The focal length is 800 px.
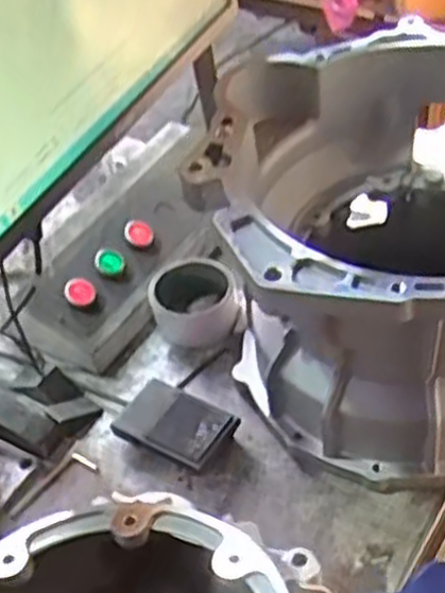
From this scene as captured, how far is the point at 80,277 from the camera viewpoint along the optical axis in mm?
856

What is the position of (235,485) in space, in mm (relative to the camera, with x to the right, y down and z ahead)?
(11, 172, 715)

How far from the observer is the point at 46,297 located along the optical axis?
83.3cm

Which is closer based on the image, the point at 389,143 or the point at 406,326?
the point at 406,326

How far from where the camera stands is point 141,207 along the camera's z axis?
92.3 centimetres

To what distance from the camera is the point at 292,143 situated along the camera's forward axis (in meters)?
0.72

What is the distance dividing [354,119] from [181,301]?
27.0 cm

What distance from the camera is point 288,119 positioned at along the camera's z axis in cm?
74.2

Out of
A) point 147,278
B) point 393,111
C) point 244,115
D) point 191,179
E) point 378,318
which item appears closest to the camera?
point 378,318

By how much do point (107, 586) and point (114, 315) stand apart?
29.4 centimetres

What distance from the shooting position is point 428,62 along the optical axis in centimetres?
74.2

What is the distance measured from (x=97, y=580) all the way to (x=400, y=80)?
51.7 cm

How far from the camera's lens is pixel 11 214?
2.137ft

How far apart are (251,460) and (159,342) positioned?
191mm

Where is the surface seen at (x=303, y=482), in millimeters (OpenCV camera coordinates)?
(73, 169, 710)

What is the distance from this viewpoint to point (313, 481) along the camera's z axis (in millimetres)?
710

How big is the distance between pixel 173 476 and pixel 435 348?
30.2 cm

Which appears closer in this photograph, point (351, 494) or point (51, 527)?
point (51, 527)

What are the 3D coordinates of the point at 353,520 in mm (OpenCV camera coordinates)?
(114, 196, 671)

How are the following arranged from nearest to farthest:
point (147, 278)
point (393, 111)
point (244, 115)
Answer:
point (244, 115), point (393, 111), point (147, 278)

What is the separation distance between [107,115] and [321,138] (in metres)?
0.19

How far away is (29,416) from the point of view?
0.77 meters

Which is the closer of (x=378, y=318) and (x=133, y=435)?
(x=378, y=318)
